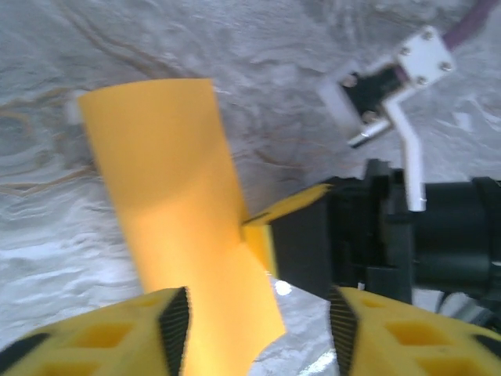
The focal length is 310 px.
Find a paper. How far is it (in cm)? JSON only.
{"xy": [155, 132], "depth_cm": 16.7}
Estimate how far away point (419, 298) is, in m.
0.310
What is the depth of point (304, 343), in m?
0.242
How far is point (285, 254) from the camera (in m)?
0.174
